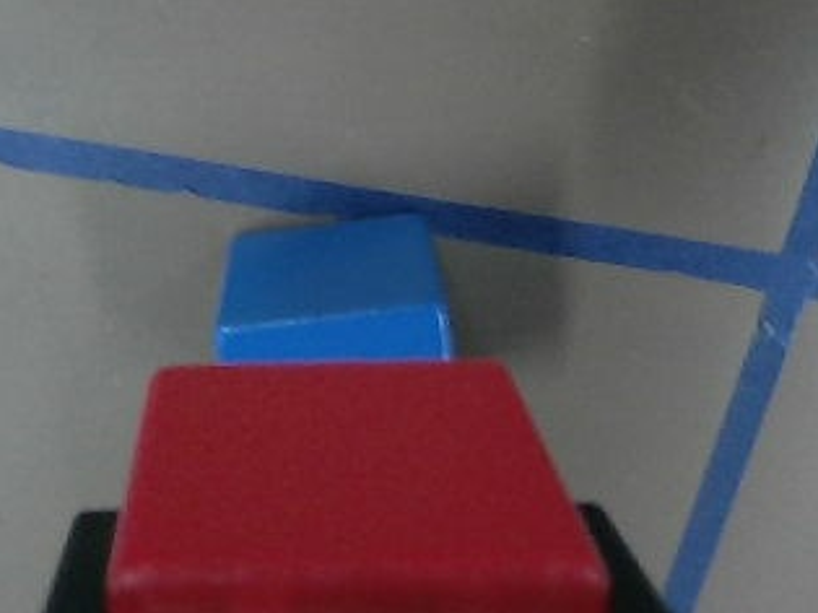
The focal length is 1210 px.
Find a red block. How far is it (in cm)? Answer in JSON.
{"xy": [359, 577], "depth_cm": 12.2}
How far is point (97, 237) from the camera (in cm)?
29.9
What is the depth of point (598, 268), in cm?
29.5
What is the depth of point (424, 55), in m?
0.279
